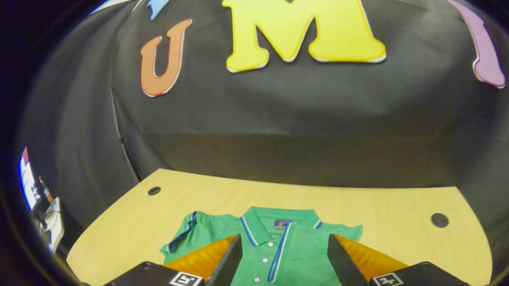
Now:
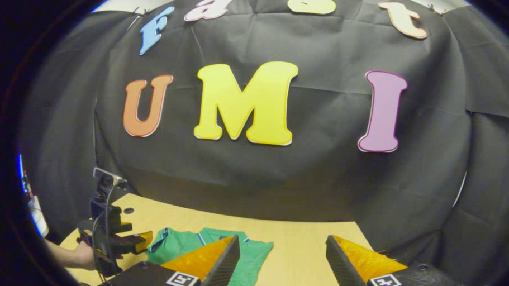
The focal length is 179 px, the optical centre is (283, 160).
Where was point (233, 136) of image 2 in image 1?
[287, 56]
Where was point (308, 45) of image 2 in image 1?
out of view
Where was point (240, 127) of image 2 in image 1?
[297, 42]
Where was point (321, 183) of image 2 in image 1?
[431, 127]
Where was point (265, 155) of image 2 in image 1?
[344, 79]
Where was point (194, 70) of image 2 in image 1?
[217, 1]
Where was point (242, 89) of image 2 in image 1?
[289, 0]
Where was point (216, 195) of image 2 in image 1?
[271, 154]
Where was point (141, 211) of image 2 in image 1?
[168, 190]
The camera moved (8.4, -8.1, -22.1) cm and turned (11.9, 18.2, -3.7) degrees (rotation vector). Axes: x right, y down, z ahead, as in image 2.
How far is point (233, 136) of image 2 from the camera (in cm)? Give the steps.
In image 1: (287, 56)
Lens distortion: too large to triangulate
Depth ≈ 55.9 cm
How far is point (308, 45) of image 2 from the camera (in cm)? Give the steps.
In image 1: out of view, so can't triangulate
Depth ≈ 48.9 cm
